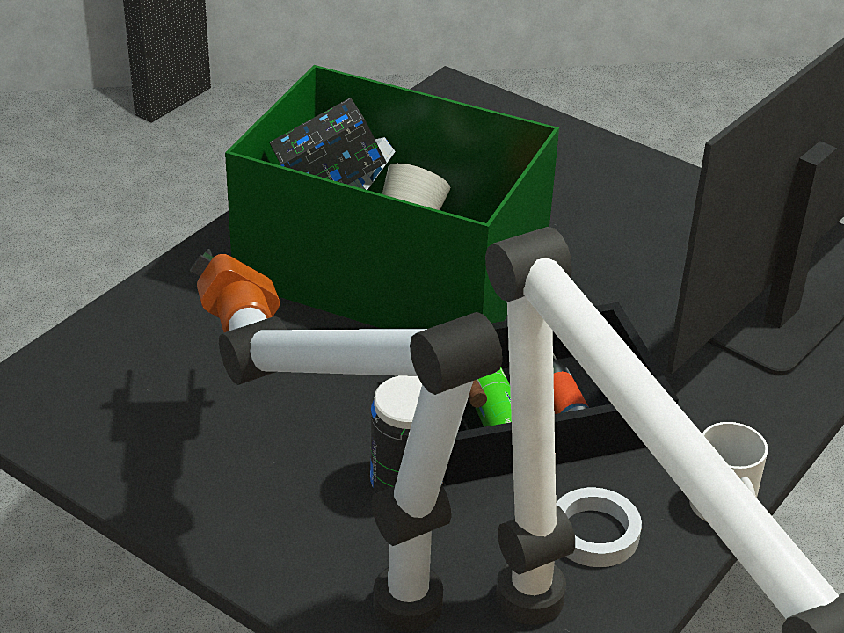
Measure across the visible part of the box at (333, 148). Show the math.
Physical size ≈ 11.4 cm
Edge pixels: (296, 169), (369, 129)
Apparent size = √((369 - 296)² + (169 - 129)²) = 83 px
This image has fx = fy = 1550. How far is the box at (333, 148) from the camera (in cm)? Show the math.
Depth = focal length × physical size / apparent size = 1550 × 11.4 / 83 = 212.9 cm
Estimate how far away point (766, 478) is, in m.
1.93
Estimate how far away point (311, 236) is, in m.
2.09
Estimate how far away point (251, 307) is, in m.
1.78
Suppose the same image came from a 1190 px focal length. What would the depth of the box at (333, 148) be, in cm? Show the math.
Depth = focal length × physical size / apparent size = 1190 × 11.4 / 83 = 163.4 cm
